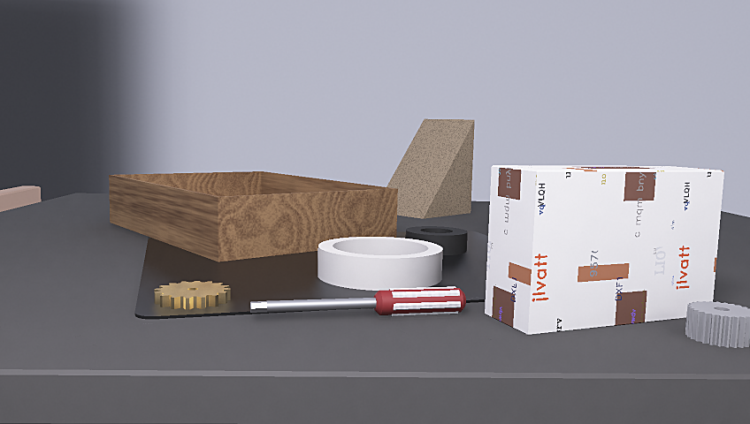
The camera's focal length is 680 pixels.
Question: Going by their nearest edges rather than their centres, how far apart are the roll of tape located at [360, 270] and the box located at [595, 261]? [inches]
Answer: around 2.8 in

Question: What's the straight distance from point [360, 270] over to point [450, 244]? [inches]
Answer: around 6.6 in

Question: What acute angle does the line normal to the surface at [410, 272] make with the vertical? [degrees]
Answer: around 90 degrees

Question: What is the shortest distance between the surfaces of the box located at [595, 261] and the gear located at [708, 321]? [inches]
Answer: around 0.8 in

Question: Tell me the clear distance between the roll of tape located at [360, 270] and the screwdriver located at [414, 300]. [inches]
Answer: around 1.9 in

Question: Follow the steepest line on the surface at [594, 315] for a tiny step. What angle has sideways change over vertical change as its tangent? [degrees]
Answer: around 0 degrees

